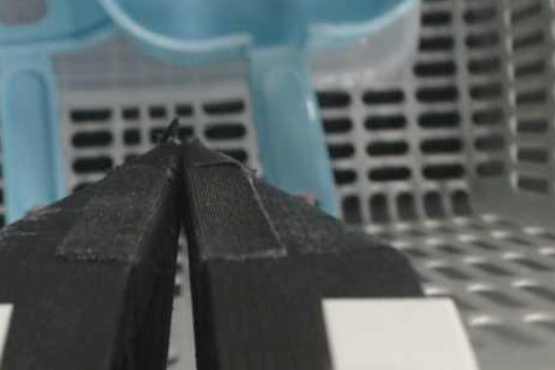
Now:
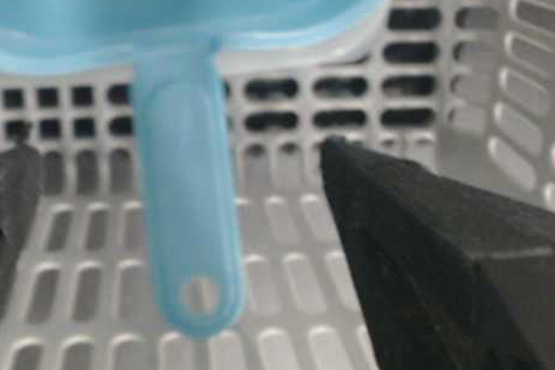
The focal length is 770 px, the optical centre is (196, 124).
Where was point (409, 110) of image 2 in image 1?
[445, 165]
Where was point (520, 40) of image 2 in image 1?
[520, 88]
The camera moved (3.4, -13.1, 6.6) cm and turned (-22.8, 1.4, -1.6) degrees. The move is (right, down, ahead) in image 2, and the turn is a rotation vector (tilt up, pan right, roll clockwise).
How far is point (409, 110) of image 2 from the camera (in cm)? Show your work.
Match in image 1: (445, 165)
Lens distortion: small
With the camera's turn undone = (445, 165) rotated by (22.8, -1.4, 1.6) degrees = (441, -144)
Disparity in y = -144 - 110 = -254 px
Pixels from centre = -144 - 124 = -268 px
Depth = (focal length * move down - pixels from centre * move ahead) / disparity = (770 * (-13.1) - (-268) * 6.6) / (-254) = (-10087 - (-1768.8)) / (-254) = -8318.2 / (-254) = 32.7 cm
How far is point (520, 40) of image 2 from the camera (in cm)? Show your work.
Match in image 1: (520, 88)
Lens distortion: small
With the camera's turn undone = (520, 88) rotated by (22.8, -1.4, 1.6) degrees = (535, -230)
Disparity in y = -230 - 40 = -270 px
Pixels from centre = -230 - 124 = -354 px
Depth = (focal length * move down - pixels from centre * move ahead) / disparity = (770 * (-13.1) - (-354) * 6.6) / (-270) = (-10087 - (-2336.4)) / (-270) = -7750.6 / (-270) = 28.7 cm
